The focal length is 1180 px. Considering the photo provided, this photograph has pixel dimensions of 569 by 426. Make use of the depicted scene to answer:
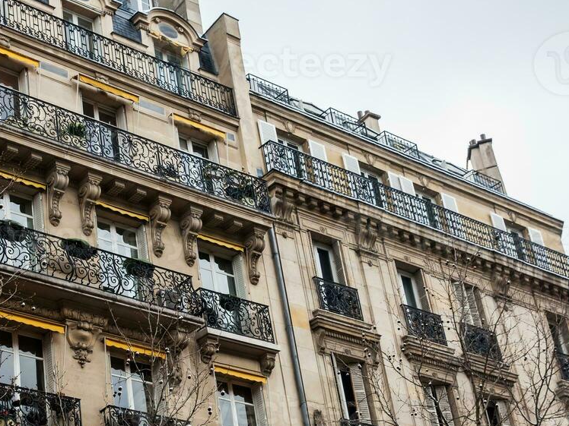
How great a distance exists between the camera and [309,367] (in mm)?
23060

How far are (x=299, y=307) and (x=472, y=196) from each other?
29.9ft

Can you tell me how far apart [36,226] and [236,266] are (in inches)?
184

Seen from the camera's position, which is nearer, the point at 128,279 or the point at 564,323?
the point at 128,279

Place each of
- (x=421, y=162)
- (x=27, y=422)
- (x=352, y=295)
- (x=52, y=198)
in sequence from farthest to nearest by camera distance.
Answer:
(x=421, y=162) > (x=352, y=295) > (x=52, y=198) > (x=27, y=422)

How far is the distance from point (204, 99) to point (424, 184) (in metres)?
6.95

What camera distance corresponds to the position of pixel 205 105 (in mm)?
25748

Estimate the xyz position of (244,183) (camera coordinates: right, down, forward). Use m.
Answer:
(-0.83, -0.62, 24.49)

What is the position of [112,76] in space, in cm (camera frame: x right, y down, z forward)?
(-351, -281, 2409)

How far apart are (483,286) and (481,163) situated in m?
7.27

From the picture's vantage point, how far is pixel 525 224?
106ft

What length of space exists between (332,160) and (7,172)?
964 cm

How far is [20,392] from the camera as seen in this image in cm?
1788

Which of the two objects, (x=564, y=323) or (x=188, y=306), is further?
(x=564, y=323)

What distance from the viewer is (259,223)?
2396 centimetres

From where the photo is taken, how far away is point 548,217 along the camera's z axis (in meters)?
33.0

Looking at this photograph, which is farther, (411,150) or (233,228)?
(411,150)

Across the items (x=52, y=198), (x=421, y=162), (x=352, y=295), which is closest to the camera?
(x=52, y=198)

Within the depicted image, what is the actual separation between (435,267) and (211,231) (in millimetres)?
6421

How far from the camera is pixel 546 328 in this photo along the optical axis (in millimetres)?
26517

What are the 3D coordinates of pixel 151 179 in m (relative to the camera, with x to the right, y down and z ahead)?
(-2.52, -0.64, 22.32)

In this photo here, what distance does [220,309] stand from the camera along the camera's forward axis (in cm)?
2219

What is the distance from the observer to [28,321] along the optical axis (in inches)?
750
